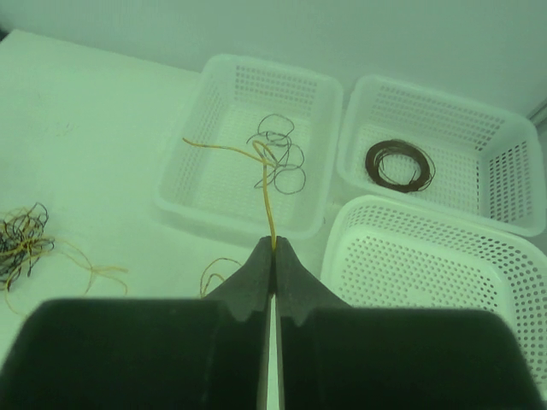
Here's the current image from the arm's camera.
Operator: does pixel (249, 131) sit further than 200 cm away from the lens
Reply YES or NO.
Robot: NO
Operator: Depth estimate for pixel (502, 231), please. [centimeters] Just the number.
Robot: 54.2
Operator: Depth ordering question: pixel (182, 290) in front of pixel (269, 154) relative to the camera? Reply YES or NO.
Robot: YES
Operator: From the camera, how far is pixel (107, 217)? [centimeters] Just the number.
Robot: 59.5
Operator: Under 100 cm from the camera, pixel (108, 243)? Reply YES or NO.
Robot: YES
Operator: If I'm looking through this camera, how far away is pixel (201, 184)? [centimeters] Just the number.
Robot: 62.9
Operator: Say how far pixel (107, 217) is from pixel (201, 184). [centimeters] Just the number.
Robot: 17.7
